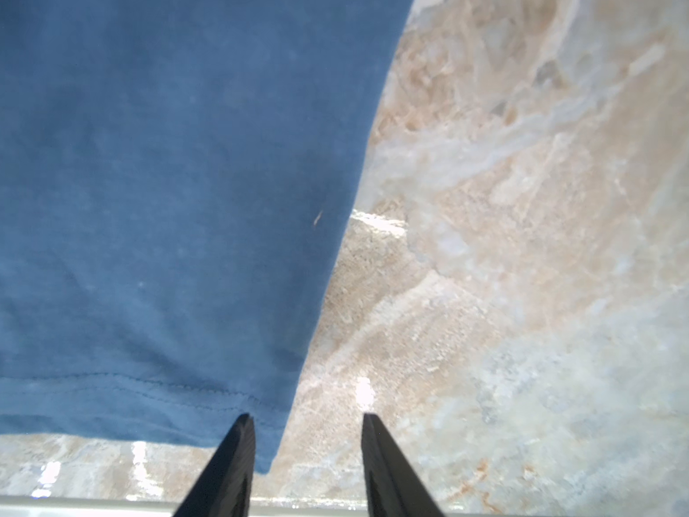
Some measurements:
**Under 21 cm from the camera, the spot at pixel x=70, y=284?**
Yes.

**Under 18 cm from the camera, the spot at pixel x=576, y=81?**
Yes.

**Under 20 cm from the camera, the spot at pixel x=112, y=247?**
Yes.

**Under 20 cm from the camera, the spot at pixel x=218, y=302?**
Yes.

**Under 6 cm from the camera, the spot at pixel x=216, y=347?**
No.

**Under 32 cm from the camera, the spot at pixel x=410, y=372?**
Yes.

